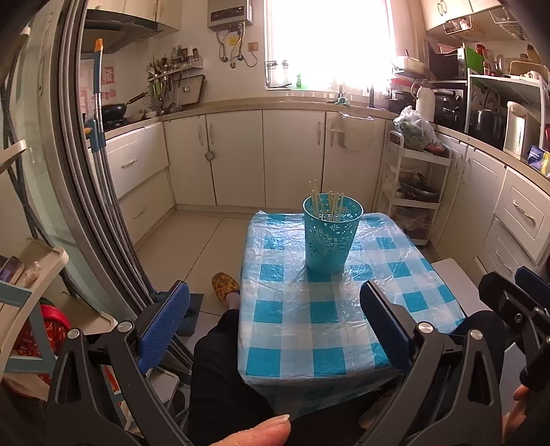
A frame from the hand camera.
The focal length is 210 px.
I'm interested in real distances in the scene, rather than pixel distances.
Say how far the point at (222,303) is from the point at (159,327).
Answer:
approx 89.4 centimeters
Compute the norm of the vector from the point at (270,98) to the point at (410,219).
Answer:
Roughly 136.9 centimeters in a straight line.
From this vantage point, how far off is the point at (270,98)?
Answer:
Roughly 149.6 centimeters.
In this picture, how far from the camera is the point at (237,144)?
Answer:
Estimated at 123.8 centimeters.
How far back from the lens is the point at (222,303)?
Answer:
89.3 centimeters.
Which one's further back, the point at (410,219) or the point at (450,281)?
Answer:
It's the point at (410,219).
Can you tell how far the point at (388,349) is from the camera?
Answer:
That's 7.0 centimeters.
